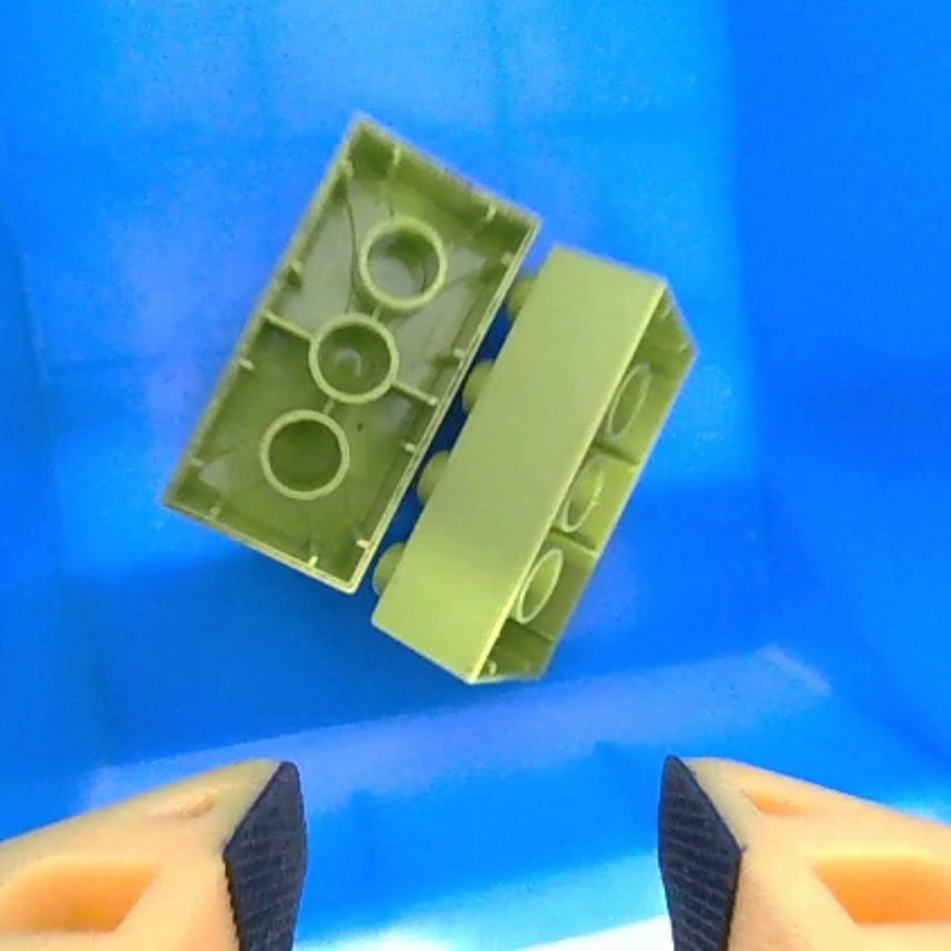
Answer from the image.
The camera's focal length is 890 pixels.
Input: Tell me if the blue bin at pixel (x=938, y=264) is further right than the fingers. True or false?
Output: True
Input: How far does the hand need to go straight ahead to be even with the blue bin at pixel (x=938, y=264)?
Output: About 2in
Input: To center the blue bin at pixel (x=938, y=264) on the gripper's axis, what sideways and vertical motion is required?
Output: Right 2in, then up 2in
